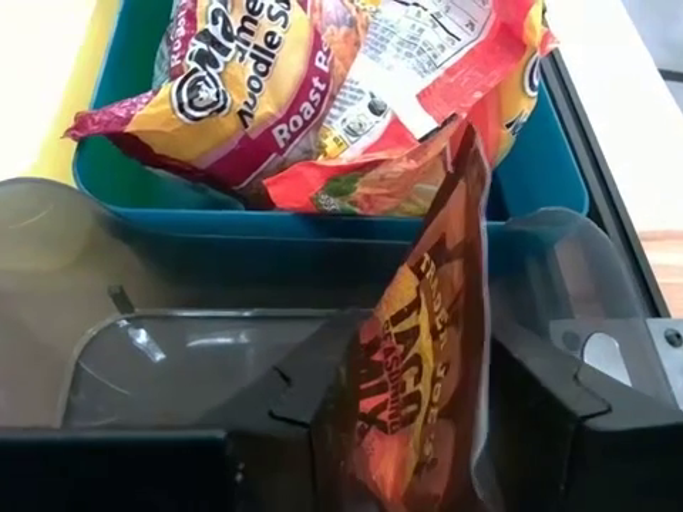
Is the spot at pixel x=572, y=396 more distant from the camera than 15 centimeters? no
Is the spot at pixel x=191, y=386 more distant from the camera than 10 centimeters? yes
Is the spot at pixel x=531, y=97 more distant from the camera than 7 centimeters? yes
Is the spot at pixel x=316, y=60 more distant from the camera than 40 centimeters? no
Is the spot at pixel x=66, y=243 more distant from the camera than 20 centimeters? no
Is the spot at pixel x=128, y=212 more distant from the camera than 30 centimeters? no
